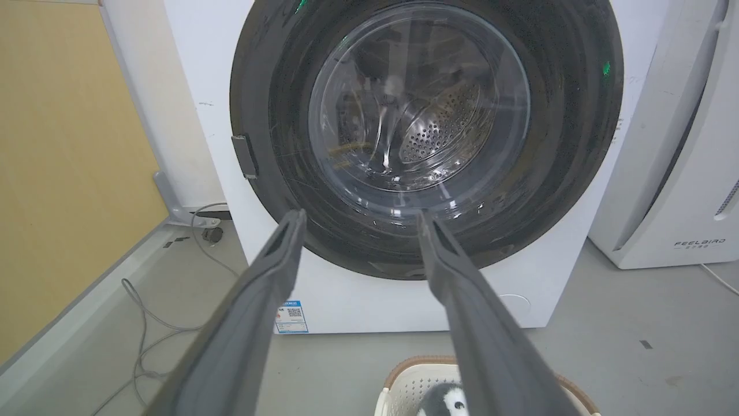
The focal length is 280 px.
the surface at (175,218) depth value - 1026 mm.
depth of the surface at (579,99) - 333 mm.
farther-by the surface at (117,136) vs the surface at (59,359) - 167 mm.
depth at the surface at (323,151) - 425 mm.
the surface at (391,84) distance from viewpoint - 389 mm.
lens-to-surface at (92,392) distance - 570 mm.
